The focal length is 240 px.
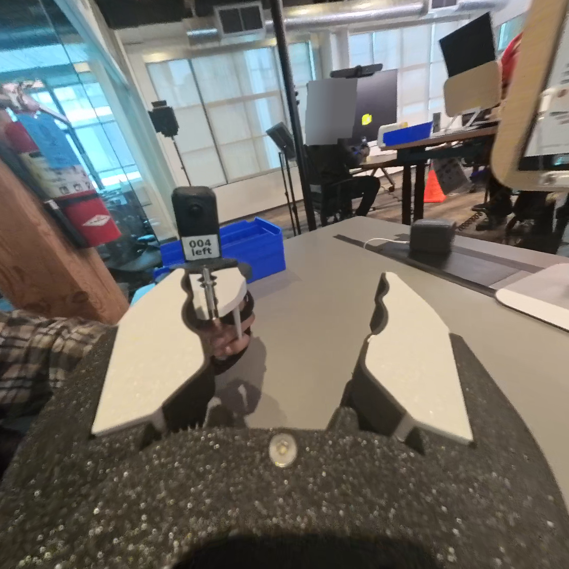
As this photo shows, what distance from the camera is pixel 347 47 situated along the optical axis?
14.385ft

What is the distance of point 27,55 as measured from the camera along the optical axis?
291.1 centimetres

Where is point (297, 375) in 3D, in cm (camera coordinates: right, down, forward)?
(1.7, 11.3, 29.7)

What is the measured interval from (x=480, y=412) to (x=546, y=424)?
234mm

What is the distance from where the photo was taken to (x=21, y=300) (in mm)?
610

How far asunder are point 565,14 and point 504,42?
6448 millimetres

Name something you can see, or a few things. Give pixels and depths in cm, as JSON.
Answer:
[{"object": "blue bin", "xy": [255, 243], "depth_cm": 51.8}]

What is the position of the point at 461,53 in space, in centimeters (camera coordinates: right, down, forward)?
(106.5, -139.4, 143.9)

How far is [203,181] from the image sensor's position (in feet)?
15.113

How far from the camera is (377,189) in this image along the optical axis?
245.8 centimetres

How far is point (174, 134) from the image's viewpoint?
2.968 m

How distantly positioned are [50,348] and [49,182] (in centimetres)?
48.3

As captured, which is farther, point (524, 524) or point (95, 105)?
point (95, 105)

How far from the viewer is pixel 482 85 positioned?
4.741 feet

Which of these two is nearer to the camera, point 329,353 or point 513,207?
point 329,353

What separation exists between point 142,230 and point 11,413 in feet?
9.978

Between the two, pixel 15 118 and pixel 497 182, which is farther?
pixel 497 182

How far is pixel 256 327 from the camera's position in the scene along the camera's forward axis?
40.2 cm
